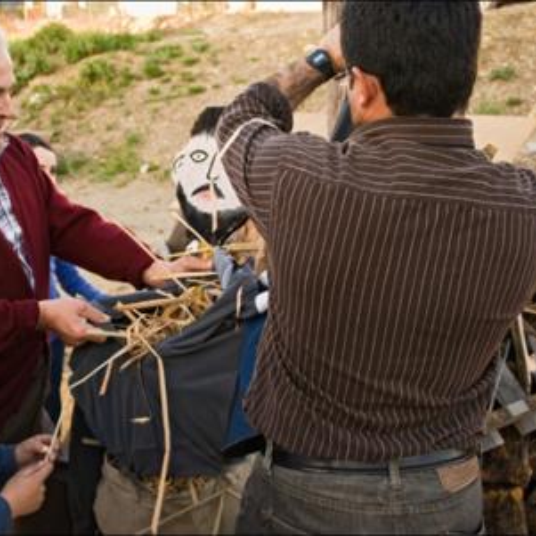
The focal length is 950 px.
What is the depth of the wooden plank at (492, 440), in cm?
417.2
